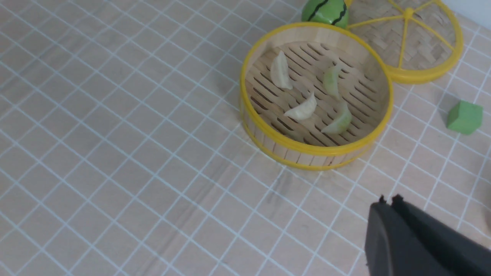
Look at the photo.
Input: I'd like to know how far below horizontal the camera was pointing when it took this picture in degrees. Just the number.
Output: 64
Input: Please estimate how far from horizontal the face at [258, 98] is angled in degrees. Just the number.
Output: 10
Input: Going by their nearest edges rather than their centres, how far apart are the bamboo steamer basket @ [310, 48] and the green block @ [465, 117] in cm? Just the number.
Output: 11.0
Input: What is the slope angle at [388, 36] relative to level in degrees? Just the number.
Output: 10
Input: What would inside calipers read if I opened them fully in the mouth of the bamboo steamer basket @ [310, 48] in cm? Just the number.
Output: 21.0
